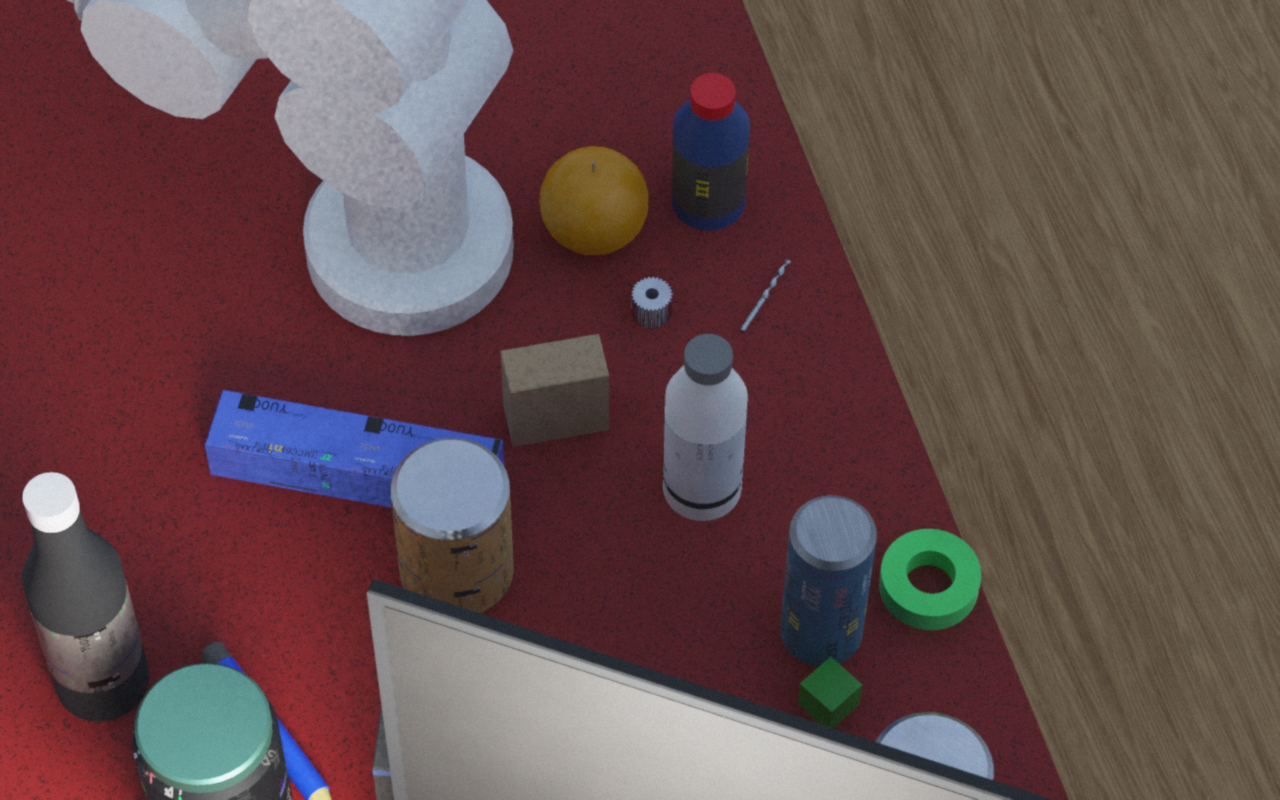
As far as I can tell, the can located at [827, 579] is 6.4 ft from the camera.
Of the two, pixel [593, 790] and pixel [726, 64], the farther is pixel [726, 64].
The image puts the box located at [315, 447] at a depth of 6.9 ft.
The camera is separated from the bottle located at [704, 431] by 6.6 ft.
